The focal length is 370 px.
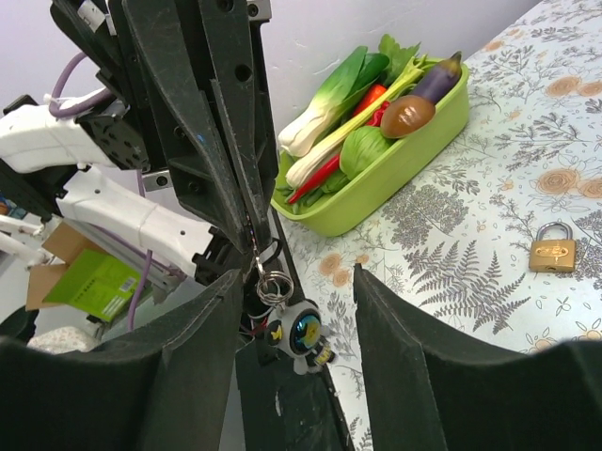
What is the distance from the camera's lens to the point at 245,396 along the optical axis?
488mm

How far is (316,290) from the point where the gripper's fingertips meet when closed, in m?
0.39

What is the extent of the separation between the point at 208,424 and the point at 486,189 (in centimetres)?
46.3

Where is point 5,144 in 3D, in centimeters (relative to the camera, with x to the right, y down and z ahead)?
(-31.7, -9.2, 39.2)

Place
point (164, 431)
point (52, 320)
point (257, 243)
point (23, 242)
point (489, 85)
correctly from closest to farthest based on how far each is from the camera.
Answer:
point (164, 431) → point (257, 243) → point (489, 85) → point (23, 242) → point (52, 320)

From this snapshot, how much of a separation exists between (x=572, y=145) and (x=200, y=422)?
50.4 centimetres

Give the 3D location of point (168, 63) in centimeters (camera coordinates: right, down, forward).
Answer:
(-5.8, -7.3, 16.1)

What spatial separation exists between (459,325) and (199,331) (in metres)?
0.35

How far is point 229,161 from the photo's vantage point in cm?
16.0

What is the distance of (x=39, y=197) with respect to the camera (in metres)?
0.45

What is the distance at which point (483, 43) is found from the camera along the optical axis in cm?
75.0

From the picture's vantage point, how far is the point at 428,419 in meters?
0.06

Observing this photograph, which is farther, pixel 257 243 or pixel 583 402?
pixel 257 243

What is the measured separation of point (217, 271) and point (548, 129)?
1.506ft

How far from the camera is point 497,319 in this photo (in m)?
0.35

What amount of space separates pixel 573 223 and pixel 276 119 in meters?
0.54

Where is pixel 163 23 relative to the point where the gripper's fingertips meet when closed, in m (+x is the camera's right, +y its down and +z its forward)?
(-0.059, -0.110, 0.011)

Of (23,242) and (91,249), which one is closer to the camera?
(91,249)

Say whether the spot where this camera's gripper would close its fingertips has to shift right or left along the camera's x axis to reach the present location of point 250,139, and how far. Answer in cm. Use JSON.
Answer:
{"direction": "left", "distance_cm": 2.0}

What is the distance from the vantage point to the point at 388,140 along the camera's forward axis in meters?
0.53

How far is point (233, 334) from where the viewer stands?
12.5 centimetres

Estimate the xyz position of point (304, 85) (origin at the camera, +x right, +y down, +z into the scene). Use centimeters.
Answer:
(0.6, -28.2, 71.9)

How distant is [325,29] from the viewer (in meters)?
0.68

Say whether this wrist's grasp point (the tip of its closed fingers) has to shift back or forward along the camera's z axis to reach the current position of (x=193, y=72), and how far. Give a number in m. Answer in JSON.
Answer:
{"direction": "forward", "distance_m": 0.021}

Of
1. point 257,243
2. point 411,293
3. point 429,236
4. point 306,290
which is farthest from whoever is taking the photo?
point 306,290

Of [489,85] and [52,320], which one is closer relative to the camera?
[489,85]

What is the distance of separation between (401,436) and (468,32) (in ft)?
2.79
